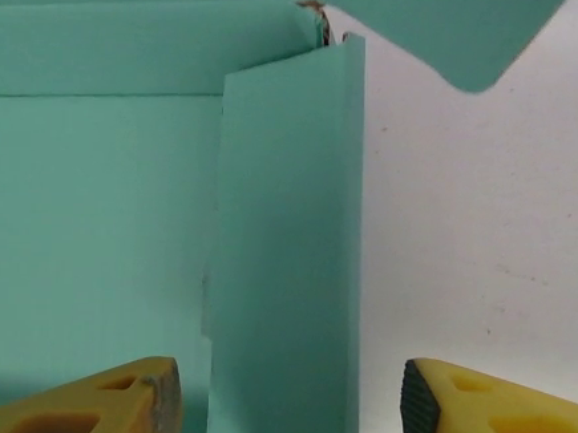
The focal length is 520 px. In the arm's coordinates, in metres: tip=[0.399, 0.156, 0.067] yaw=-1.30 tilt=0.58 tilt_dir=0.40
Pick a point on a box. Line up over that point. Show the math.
Box: at (113, 142)
Going straight down, the gripper lands at: (308, 344)
Offset right in the image ~ -0.055 m
Offset up in the image ~ 0.057 m
Image right, in the arm's axes = (cos(yaw), sin(yaw)) = (cos(-1.30), sin(-1.30)) = (0.267, -0.964)
Image up, in the arm's axes = (-sin(yaw), cos(yaw)) = (0.964, 0.267)
Move = offset right * image right + offset up * image up = -0.055 * (0.267, -0.964) + 0.057 * (0.964, 0.267) = (0.040, 0.068) m
Target = tip + move = (0.399, 0.156) + (0.040, 0.068) = (0.439, 0.224) m
Distance to move = sqrt(0.040**2 + 0.068**2) = 0.079 m
Lined up before the move (within 0.02 m)? 0.079 >= 0.02, so no
